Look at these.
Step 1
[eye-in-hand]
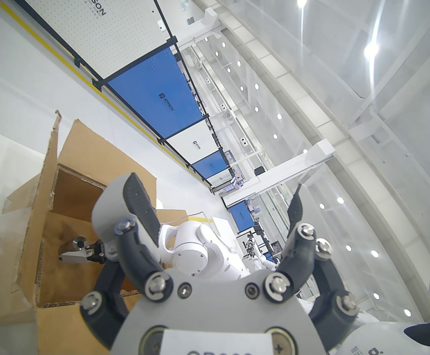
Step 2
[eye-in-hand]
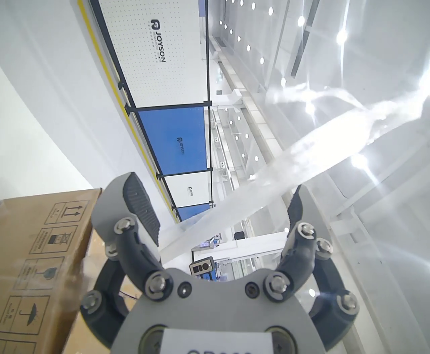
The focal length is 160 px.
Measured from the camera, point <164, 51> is 1.7 m away.
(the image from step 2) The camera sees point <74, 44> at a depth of 1.2 m.
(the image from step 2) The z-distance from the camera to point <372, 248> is 3.9 m.
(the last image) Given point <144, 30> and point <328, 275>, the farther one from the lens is point <144, 30>.
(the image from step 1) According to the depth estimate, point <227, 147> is 7.6 m from the camera.
